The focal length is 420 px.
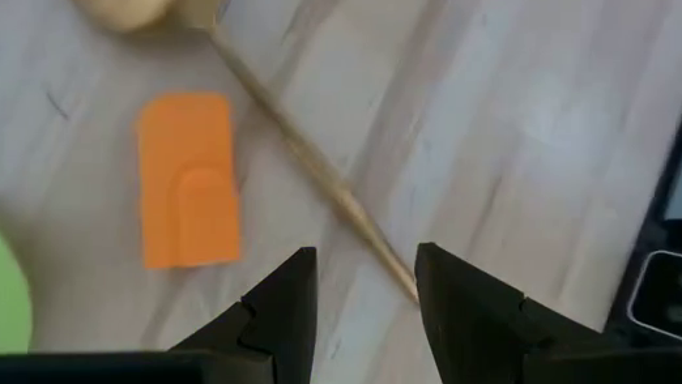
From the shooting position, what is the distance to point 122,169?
0.452ft

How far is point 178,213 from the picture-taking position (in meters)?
0.142

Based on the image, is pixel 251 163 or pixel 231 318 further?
pixel 251 163

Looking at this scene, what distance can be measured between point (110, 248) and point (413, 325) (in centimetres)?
12.9

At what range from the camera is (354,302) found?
0.178 m

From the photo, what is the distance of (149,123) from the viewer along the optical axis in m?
0.137

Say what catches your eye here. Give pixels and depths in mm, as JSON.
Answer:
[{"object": "orange spatula", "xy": [186, 180], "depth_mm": 142}]

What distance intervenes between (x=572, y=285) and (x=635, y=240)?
0.053m

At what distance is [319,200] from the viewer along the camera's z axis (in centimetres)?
16.8

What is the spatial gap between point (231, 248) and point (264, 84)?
0.061 m

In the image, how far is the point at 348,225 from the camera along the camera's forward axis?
174mm

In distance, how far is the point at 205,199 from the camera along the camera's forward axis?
0.144 m

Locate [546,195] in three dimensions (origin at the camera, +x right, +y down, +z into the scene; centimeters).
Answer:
(10.5, 0.2, 21.9)

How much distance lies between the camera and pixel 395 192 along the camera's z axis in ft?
0.599

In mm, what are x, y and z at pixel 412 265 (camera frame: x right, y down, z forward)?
(31, 33, 189)

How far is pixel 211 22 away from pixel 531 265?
187 mm

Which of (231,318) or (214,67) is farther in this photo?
(214,67)

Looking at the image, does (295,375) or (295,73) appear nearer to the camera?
(295,375)
